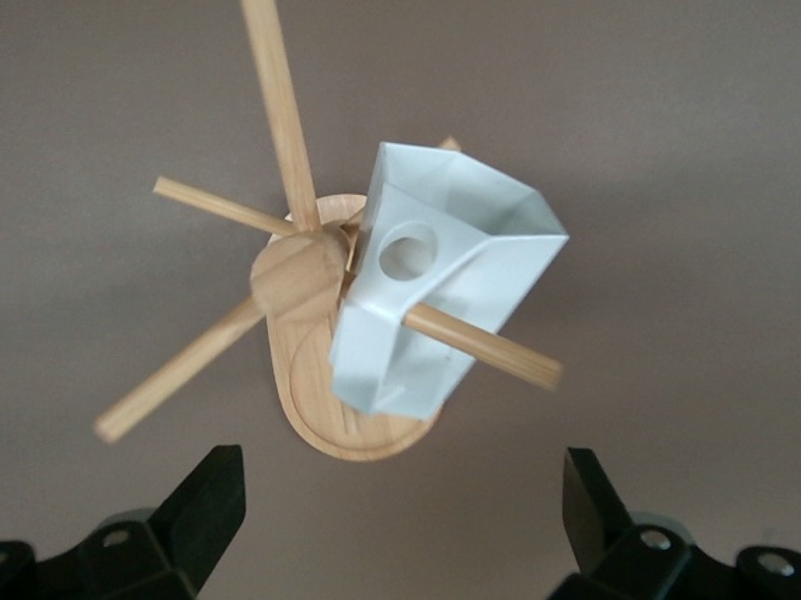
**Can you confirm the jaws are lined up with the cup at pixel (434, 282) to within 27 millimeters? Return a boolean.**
False

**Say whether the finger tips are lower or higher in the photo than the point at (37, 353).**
Lower

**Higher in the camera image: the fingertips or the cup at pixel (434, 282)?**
The cup at pixel (434, 282)

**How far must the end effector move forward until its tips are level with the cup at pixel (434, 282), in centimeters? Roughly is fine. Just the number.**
2

